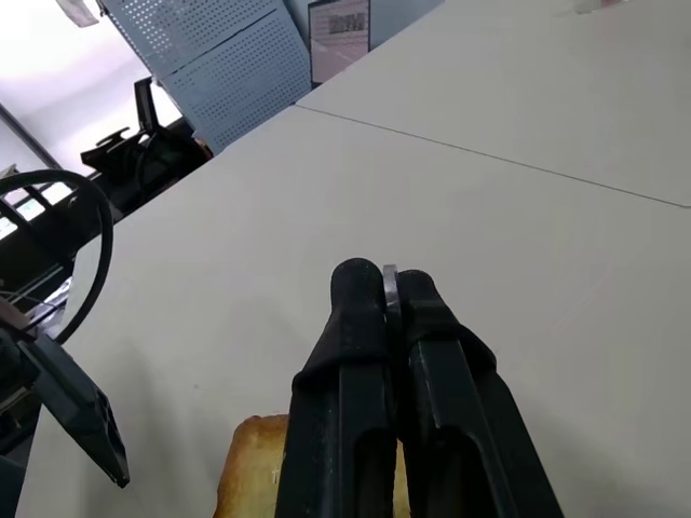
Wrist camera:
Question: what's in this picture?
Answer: A wrist-camera style view of black gripper fingers over a pale tabletop, with a golden-brown item that looks like bread partly hidden behind them.

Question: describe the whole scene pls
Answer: The view is tilted over a large pale work surface with a thin dark seam running across it. Black gripper fingers come up from the bottom in front of a browned, bread-like item, and another dark mechanical part with a cable is at the left. A perforated light blue-grey panel and a sheet with a printed code are in the background at the top.

Question: How far back from the lens is the point at 143,365 in centimetres? Return JSON.
Answer: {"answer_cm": 32}

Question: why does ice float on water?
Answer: Water expands as it freezes, so ice is less dense than liquid water.

Question: Pick the nearer of the point at 363,307 and the point at 154,357. Return JSON.
Answer: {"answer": "point at 363,307"}

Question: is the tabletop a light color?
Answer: Yes, it's a pale off-white or grey.

Question: How distant is the point seen at 389,283 from the point at 80,183 in centimetres? Return JSON.
Answer: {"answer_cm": 20}

Question: I'm trying to figure out if the point at 224,474 or the point seen at 389,283 is closer to the camera. Which? Return JSON.
Answer: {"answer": "point seen at 389,283"}

